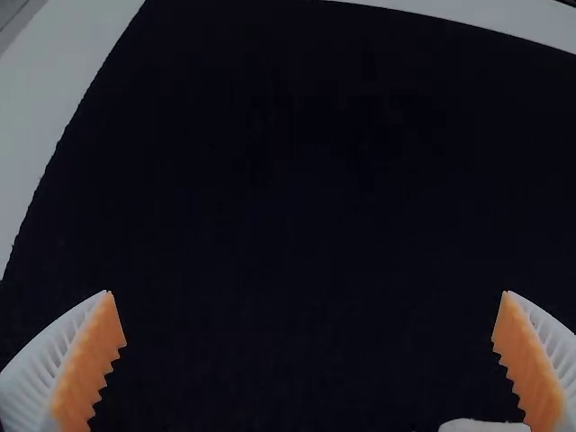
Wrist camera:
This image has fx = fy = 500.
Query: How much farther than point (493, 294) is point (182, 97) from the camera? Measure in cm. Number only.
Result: 10.0
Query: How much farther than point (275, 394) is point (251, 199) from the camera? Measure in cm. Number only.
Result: 9.2
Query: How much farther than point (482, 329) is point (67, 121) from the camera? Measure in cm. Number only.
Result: 9.7
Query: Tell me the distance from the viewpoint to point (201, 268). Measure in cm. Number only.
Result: 35.1
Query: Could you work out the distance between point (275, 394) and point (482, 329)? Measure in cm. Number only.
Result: 15.8
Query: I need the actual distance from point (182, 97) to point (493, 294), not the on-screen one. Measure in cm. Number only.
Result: 34.1
